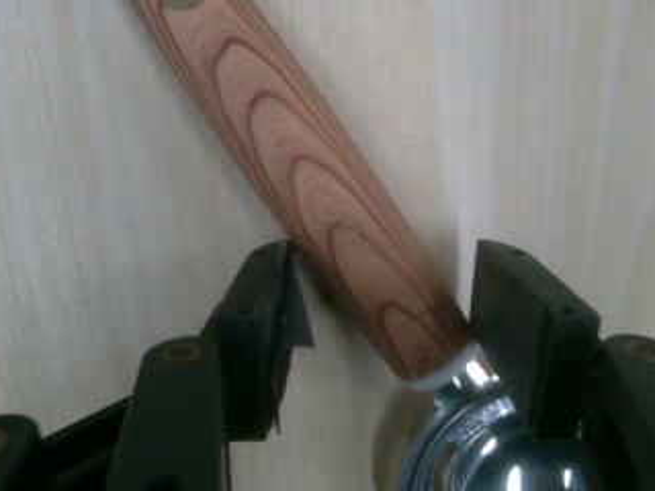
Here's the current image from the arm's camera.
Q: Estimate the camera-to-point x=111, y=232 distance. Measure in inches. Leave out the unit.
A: 4.2
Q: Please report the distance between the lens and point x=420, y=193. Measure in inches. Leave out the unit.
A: 4.4
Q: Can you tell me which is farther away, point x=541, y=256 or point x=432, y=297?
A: point x=541, y=256
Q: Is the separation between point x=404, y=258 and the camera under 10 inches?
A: Yep
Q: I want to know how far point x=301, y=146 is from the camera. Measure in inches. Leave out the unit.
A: 3.7
